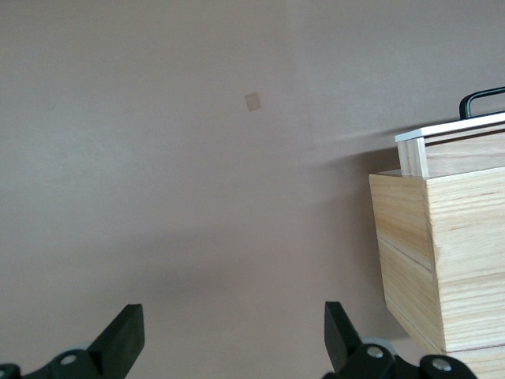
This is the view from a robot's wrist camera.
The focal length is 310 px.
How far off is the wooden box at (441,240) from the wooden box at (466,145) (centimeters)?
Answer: approx. 20.2 cm
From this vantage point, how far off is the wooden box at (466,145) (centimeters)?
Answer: approx. 46.8 cm
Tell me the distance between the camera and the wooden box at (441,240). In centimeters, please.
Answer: approx. 35.6 cm
